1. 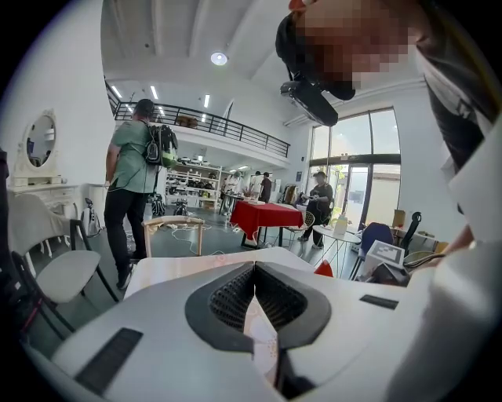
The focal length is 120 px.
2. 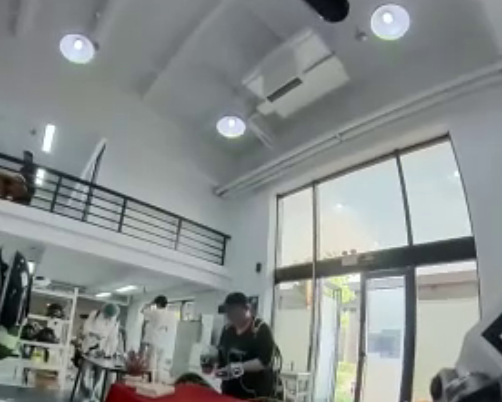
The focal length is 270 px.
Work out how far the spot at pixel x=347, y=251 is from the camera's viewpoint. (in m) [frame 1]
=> 2.00 m.
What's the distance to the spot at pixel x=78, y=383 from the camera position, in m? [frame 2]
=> 2.37 m.
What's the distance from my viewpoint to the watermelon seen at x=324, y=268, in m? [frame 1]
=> 0.14 m.
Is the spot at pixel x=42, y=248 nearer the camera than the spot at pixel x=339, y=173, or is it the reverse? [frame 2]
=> The spot at pixel x=42, y=248.
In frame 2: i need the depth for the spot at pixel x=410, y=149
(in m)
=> 4.67 m.
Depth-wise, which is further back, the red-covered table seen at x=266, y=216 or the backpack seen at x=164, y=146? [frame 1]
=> The red-covered table.
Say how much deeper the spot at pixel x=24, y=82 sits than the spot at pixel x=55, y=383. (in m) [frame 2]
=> 1.02 m.
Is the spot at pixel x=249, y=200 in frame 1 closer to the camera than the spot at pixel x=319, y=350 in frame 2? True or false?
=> True.
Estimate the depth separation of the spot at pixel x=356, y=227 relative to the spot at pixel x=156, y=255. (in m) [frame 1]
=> 1.87 m.
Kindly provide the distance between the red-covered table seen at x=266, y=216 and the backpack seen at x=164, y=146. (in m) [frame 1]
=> 1.19 m.
